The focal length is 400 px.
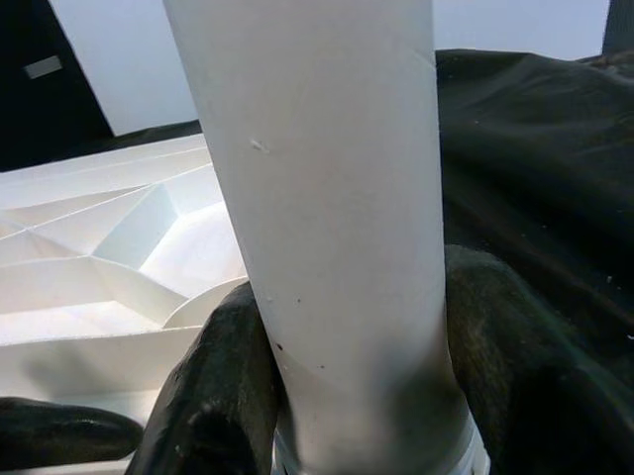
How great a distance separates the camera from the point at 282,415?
0.249 ft

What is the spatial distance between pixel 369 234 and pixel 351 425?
0.119ft

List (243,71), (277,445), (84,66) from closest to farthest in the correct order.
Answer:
(243,71) < (277,445) < (84,66)

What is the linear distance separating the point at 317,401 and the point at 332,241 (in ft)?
0.101

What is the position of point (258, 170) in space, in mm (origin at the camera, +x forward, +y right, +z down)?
(56, -8, -9)

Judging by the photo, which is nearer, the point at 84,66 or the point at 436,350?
the point at 436,350

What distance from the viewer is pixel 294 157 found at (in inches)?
2.13

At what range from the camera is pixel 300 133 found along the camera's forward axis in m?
0.053

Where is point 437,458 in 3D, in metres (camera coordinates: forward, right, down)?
(0.073, 0.022, 0.042)

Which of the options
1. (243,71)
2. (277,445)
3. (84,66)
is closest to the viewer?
(243,71)

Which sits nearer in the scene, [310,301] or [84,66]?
[310,301]

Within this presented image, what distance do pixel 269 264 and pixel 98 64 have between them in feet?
2.052

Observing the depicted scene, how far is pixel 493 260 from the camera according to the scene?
0.074m

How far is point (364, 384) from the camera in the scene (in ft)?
0.219

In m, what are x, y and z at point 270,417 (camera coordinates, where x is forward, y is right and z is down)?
(0.071, -0.008, 0.033)

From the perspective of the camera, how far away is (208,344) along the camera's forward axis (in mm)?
66

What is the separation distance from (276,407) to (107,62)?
0.615 m

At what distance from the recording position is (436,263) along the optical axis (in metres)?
0.065

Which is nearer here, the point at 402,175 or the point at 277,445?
the point at 402,175

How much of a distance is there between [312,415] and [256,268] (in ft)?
0.096

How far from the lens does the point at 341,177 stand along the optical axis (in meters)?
0.054

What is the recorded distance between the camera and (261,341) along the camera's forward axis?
2.71 inches
